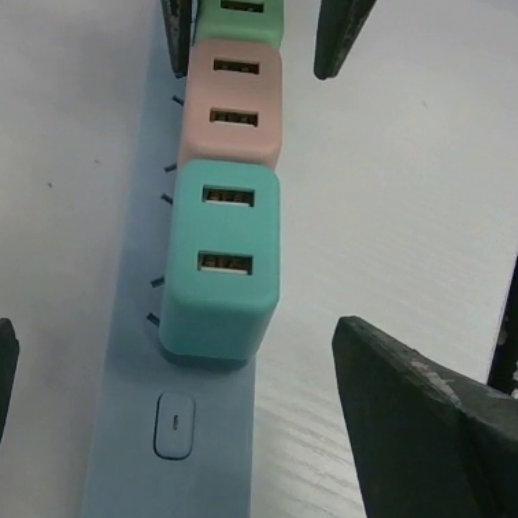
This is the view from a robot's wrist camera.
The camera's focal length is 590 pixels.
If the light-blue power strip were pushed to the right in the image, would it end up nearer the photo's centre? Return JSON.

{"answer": "yes"}

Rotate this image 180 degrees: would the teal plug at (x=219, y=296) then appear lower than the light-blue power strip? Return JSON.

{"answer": "yes"}

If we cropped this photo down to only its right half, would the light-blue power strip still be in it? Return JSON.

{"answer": "no"}

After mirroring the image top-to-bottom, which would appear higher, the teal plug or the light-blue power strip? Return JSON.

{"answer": "the light-blue power strip"}

